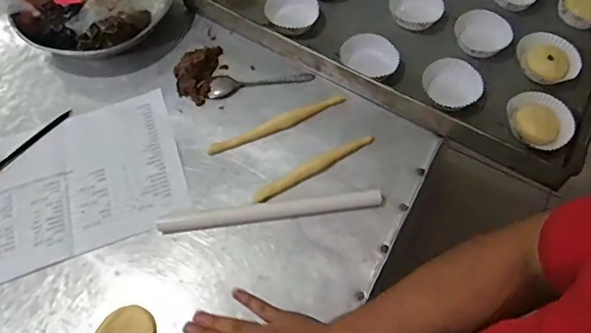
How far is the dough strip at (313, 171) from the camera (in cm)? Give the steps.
Opposite edges: (253, 200), (373, 137)
Real size across the view ≈ 18.7 cm
Size in the image = √((373 - 253)² + (200 - 137)²) = 136 px
Focal length ≈ 500 px
Distance = focal length · real size / size in the image = 500 · 18.7 / 136 = 68.8 cm
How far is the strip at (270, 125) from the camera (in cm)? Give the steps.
Opposite edges: (208, 152), (345, 97)
Real size across the view ≈ 21.4 cm
Size in the image = √((345 - 208)² + (152 - 97)²) = 148 px
Distance = focal length · real size / size in the image = 500 · 21.4 / 148 = 72.3 cm
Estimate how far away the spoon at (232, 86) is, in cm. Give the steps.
Opposite edges: (206, 96), (314, 74)
Real size across the view ≈ 16.9 cm
Size in the image = √((314 - 206)² + (96 - 74)²) = 110 px
Distance = focal length · real size / size in the image = 500 · 16.9 / 110 = 76.8 cm
